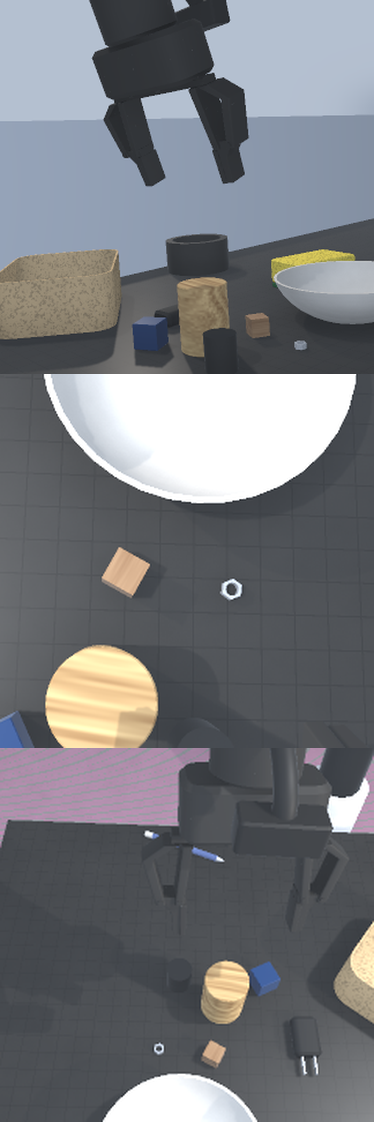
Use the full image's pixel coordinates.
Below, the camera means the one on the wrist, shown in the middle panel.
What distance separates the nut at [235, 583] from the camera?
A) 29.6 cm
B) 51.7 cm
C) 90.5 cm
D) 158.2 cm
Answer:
A)
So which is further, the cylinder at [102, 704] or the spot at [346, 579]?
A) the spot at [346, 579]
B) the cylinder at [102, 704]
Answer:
A)
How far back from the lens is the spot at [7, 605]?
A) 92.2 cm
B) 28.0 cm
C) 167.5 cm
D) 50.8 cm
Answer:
B)
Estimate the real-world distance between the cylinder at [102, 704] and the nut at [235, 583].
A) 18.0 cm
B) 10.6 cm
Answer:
B)
